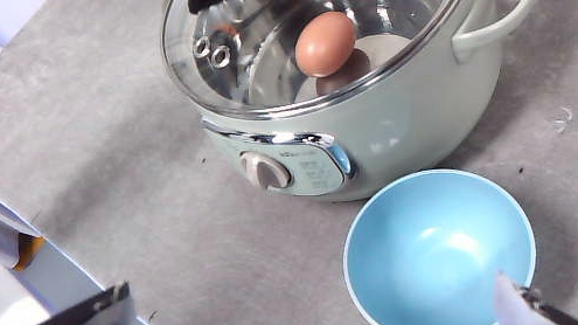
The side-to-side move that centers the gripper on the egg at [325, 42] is 0.5cm to the right.
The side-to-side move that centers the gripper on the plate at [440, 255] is 8.8cm to the right.
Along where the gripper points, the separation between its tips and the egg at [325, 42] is 31.6cm.
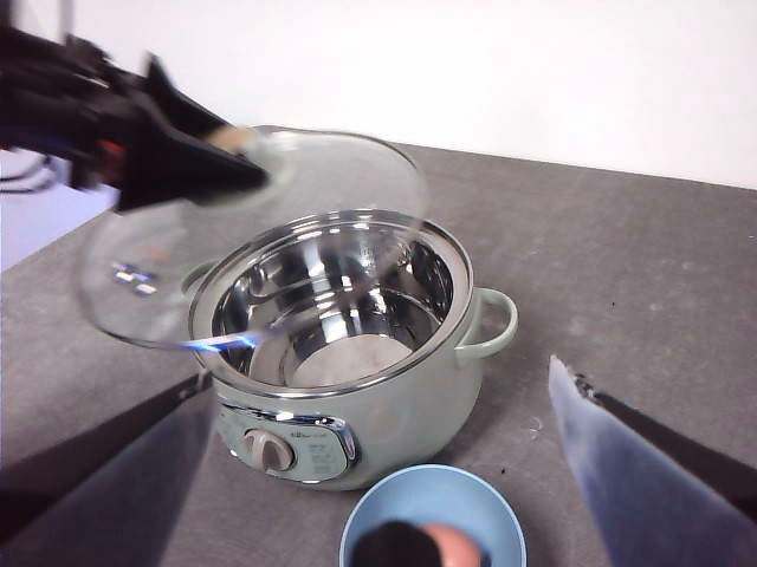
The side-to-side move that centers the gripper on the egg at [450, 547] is 4.5cm to the right.
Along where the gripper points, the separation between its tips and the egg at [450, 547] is 17.3cm.
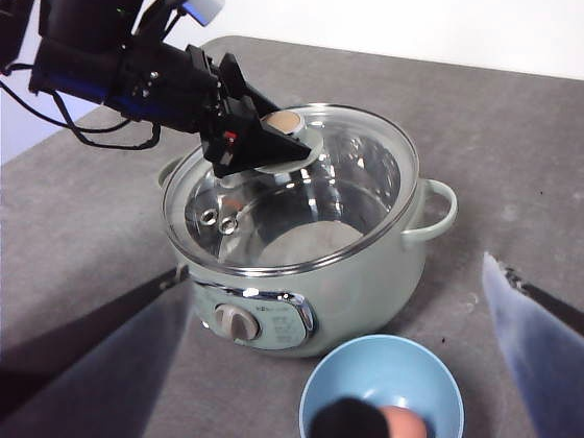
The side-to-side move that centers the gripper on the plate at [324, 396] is 1.3cm to the left.
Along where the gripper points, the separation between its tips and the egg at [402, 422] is 16.3cm.
